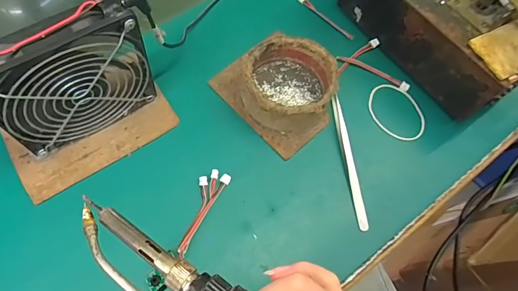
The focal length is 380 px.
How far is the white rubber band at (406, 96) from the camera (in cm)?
37.0
